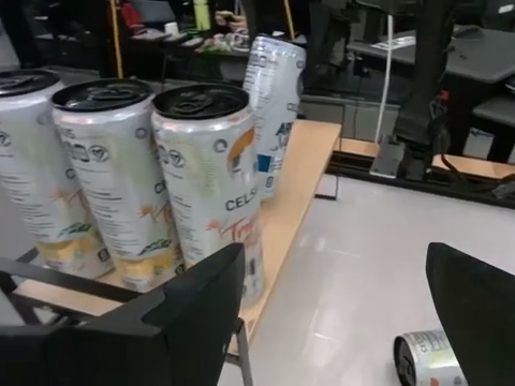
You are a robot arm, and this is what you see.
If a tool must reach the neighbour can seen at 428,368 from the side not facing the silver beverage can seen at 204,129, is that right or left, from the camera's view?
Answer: right
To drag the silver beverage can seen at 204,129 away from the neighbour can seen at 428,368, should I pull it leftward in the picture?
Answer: yes
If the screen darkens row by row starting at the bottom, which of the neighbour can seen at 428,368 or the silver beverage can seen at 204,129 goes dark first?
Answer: the neighbour can
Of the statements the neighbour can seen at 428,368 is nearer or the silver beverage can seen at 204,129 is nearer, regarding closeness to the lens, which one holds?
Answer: the silver beverage can is nearer
